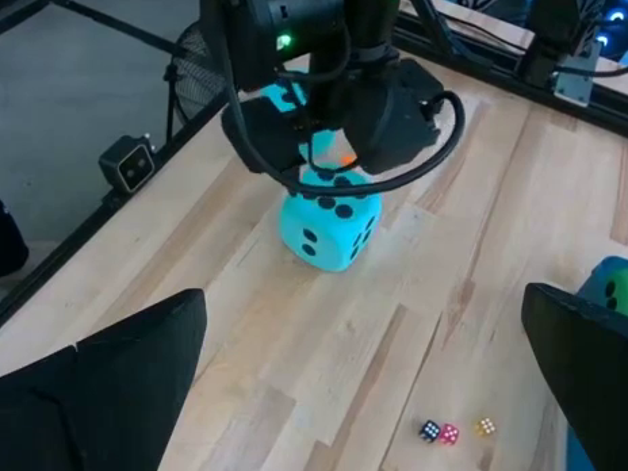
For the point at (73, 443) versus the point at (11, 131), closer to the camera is the point at (73, 443).
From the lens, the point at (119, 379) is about 72mm away.
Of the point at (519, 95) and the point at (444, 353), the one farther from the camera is the point at (519, 95).
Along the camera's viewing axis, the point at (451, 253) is 494mm out.
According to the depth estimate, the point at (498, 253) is 498mm from the camera.
